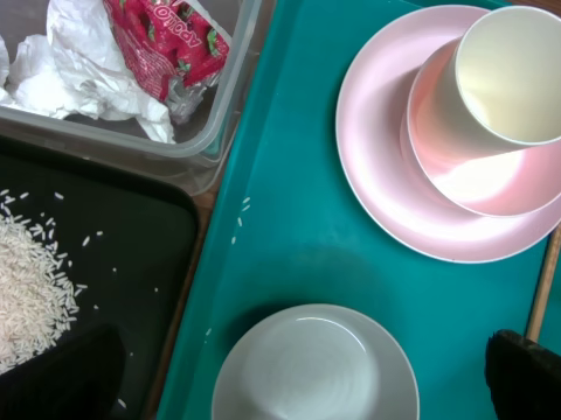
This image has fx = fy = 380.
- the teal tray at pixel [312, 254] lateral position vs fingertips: right: 0.4 cm
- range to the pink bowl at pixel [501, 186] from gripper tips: 24.1 cm
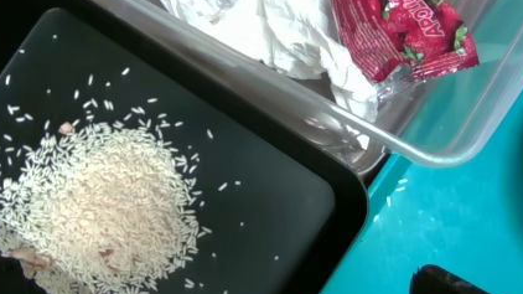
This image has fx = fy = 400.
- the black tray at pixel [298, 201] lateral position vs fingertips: right: 5.1 cm
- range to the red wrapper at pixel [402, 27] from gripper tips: 17.5 cm
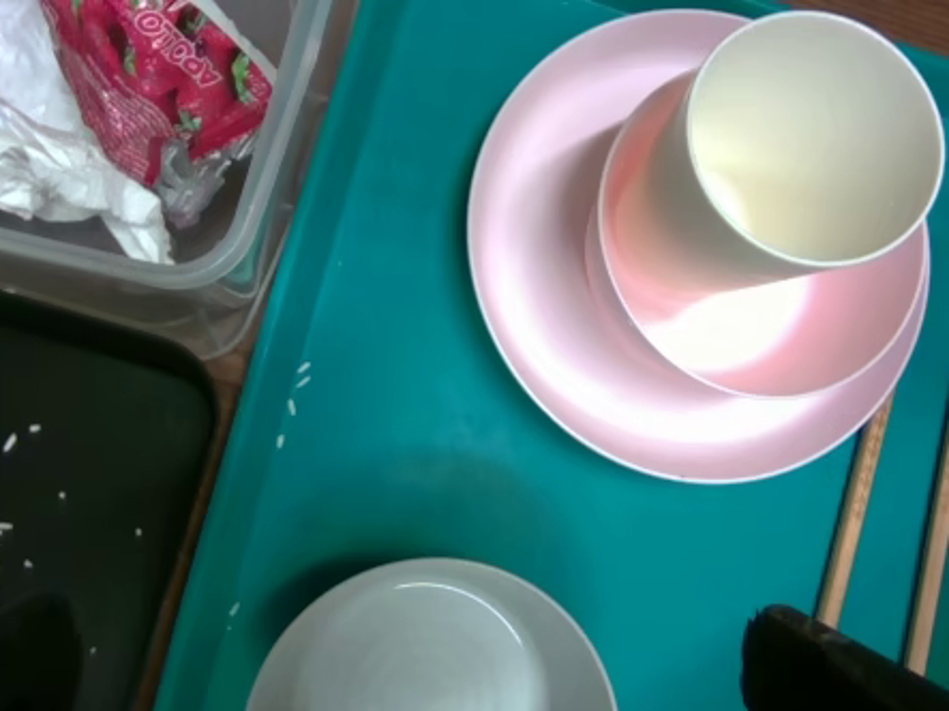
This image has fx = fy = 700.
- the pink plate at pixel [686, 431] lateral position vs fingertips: right: 10.5 cm
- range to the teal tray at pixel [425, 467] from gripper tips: 17.5 cm
